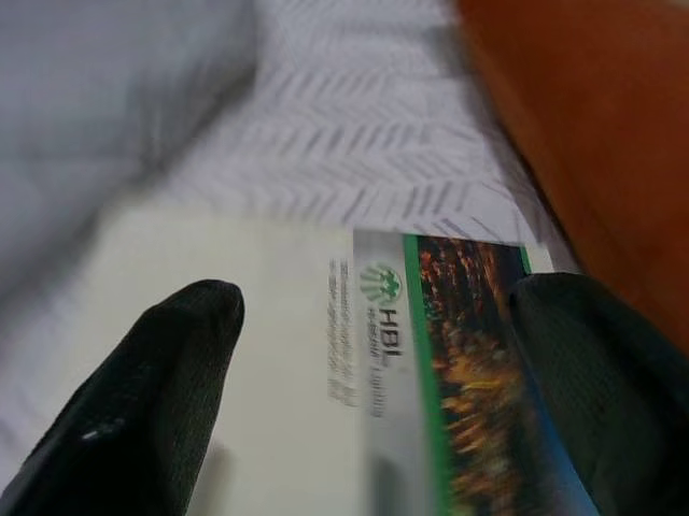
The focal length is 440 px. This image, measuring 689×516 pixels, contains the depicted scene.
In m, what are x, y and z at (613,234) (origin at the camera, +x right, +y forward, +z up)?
(0.153, 0.247, 0.014)

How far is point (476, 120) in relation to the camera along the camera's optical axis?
0.368 meters

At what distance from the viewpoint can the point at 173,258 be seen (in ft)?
0.725

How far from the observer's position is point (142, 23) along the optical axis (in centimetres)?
28.6

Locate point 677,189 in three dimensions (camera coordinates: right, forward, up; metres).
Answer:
(0.177, 0.229, 0.037)

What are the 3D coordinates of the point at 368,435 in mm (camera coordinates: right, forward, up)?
(10, 198, -82)

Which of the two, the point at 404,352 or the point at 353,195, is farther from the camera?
the point at 353,195

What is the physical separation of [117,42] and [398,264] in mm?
219

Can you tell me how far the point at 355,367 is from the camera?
0.702 feet

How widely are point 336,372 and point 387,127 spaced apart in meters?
0.202

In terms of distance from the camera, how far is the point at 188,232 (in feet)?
0.765

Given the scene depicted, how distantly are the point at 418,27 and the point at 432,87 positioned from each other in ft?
0.346

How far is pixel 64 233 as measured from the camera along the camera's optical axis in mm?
198

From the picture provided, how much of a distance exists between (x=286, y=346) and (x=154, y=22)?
0.786ft

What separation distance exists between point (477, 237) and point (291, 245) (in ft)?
0.412

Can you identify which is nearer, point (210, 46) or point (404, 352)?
point (404, 352)

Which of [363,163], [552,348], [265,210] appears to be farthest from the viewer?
[363,163]

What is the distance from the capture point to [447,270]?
0.858 feet

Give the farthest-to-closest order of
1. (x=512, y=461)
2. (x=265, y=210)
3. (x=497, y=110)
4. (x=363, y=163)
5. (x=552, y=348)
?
(x=497, y=110)
(x=363, y=163)
(x=265, y=210)
(x=512, y=461)
(x=552, y=348)

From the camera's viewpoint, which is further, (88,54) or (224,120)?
(224,120)

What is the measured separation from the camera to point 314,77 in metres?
0.350

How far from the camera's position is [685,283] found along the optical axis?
0.696 feet

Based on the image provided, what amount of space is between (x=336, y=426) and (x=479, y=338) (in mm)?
96
